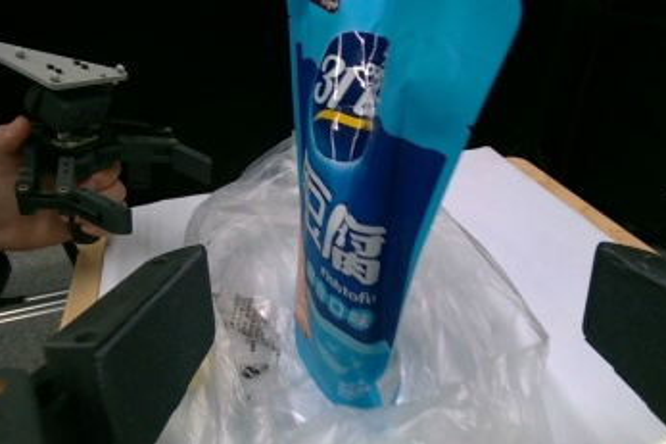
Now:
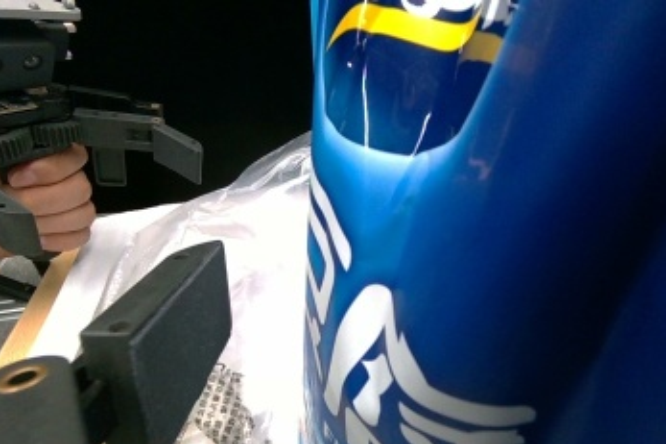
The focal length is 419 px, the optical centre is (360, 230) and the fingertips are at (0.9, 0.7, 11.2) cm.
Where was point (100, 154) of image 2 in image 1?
[132, 166]
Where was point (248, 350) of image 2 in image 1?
[256, 282]
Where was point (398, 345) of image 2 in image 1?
[349, 218]
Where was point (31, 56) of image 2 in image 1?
[97, 106]
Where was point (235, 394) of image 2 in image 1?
[252, 309]
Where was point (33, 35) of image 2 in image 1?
[99, 92]
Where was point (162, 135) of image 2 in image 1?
[180, 152]
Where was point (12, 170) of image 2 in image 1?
[81, 181]
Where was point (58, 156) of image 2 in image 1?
[107, 169]
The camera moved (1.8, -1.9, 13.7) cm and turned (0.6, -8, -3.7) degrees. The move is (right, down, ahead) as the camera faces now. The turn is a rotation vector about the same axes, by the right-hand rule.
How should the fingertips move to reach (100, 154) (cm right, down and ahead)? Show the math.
In image 1: (132, 166)
Lens distortion: small
Without the rotation = (132, 166) rotated by (-0.6, 8, 3.7) degrees = (207, 162)
Shift in x = 207 − 100 = 107 px
Pixels from centre = 207 − 360 = -153 px
Depth = (focal length × move right − pixels from centre × move ahead) ÷ shift = (419 × 1.8 − (-153) × 13.7) ÷ 107 = (754.2 − (-2096.1)) ÷ 107 = 2850.3 ÷ 107 = 26.6 cm
Right of the camera = (x − centre x) × depth ÷ focal length = (100 − 360) × 26.6 ÷ 419 = -16.5 cm
Down from the camera = (y − centre y) × depth ÷ focal length = (154 − 230) × 26.6 ÷ 419 = -4.8 cm
Offset = (right, down, depth) − fingertips = (-16.5, -4.8, 26.6) − (0.9, 0.7, 11.2) = (-17.4, -5.5, 15.4) cm
Between the fingers? no
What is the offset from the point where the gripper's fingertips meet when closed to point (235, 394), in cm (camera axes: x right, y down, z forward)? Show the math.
In image 1: (252, 309)
Lens distortion: small
Without the rotation = (252, 309) rotated by (-0.6, 8, 3.7) degrees = (308, 306)
Shift in y = 306 − 394 = -88 px
Pixels from centre = 306 − 230 = 76 px
Depth = (focal length × move down − pixels from centre × move ahead) ÷ shift = (419 × (-1.9) − 76 × 13.7) ÷ (-88) = (-796.1 − 1041.2) ÷ (-88) = -1837.3 ÷ (-88) = 20.9 cm
Right of the camera = (x − centre x) × depth ÷ focal length = (235 − 360) × 20.9 ÷ 419 = -6.2 cm
Down from the camera = (y − centre y) × depth ÷ focal length = (394 − 230) × 20.9 ÷ 419 = 8.2 cm
Offset = (right, down, depth) − fingertips = (-6.2, 8.2, 20.9) − (0.9, 0.7, 11.2) = (-7.1, 7.5, 9.7) cm
Between the fingers? no
